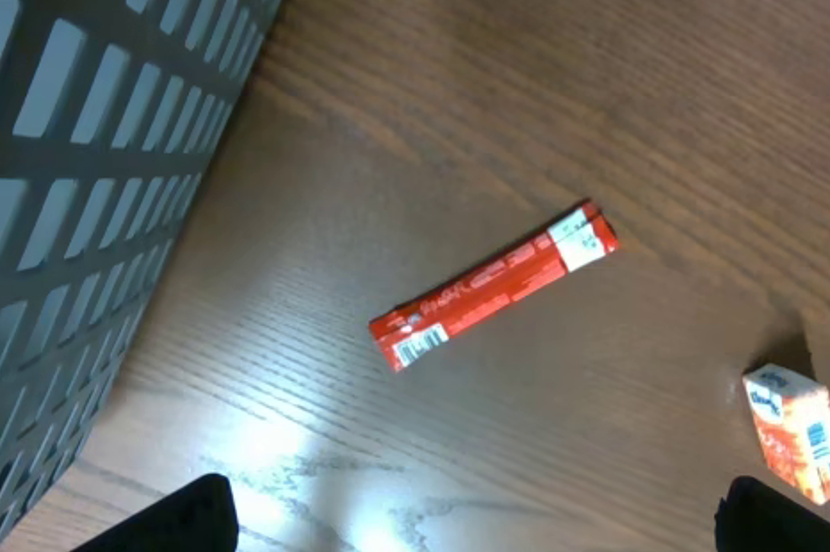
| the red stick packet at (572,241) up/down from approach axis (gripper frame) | Down: 4.9 centimeters |
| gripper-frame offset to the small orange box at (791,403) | Right: 18.9 centimeters; down: 13.0 centimeters; forward: 20.9 centimeters |
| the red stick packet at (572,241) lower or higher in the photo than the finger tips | Higher |
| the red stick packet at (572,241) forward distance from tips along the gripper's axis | 26.3 centimeters |
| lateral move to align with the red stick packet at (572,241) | Right: 6.1 centimeters |
